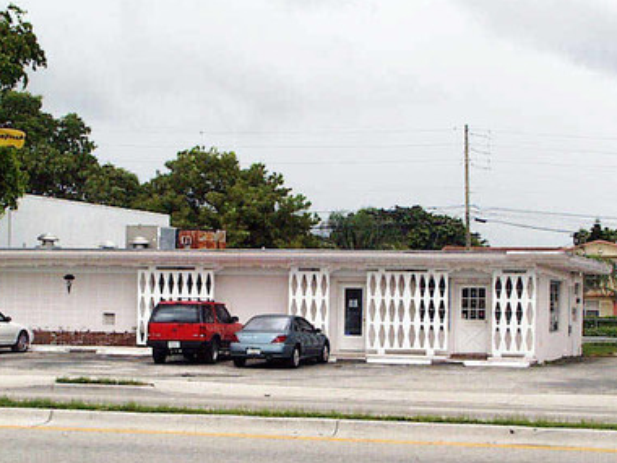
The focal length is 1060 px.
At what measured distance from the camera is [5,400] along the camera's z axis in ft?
52.4

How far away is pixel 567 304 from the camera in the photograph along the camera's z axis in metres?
34.4

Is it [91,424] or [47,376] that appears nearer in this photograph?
[91,424]

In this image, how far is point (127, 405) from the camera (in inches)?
609

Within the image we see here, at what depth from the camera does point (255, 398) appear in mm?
19652

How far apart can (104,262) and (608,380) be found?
16284 millimetres

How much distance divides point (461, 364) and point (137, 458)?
1927 centimetres

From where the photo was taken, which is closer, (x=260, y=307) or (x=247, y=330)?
(x=247, y=330)

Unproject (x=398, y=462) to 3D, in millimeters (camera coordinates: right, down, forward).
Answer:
(998, 2553, 11747)

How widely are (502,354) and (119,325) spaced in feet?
40.5

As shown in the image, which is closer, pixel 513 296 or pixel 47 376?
pixel 47 376

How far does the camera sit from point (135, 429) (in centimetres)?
1396

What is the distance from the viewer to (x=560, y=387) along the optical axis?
76.2ft

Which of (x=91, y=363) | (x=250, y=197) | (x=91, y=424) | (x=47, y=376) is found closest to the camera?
(x=91, y=424)

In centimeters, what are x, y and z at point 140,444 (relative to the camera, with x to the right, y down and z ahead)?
(-203, 257, 1281)

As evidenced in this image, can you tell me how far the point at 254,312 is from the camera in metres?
33.3

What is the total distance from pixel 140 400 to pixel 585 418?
7.44 metres

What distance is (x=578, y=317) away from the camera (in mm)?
36829

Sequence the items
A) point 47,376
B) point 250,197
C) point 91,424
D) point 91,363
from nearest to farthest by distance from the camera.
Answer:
point 91,424, point 47,376, point 91,363, point 250,197

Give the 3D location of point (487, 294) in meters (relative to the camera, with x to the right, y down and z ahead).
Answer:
(5.20, 1.84, 30.85)

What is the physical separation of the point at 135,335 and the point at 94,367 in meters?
6.79

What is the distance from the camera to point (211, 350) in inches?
1127

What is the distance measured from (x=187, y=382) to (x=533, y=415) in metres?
8.29
